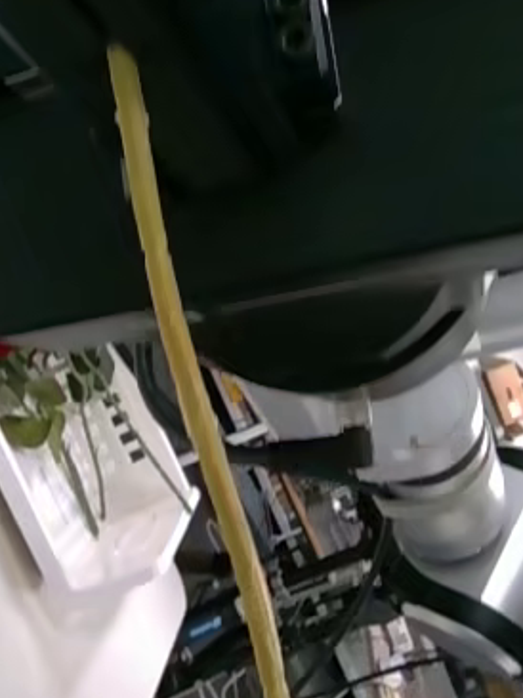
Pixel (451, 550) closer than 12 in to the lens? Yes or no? no
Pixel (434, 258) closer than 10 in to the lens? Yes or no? yes
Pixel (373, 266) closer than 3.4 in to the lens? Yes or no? no
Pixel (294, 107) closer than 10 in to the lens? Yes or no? yes
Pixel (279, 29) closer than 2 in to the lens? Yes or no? no
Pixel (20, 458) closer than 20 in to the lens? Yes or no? no
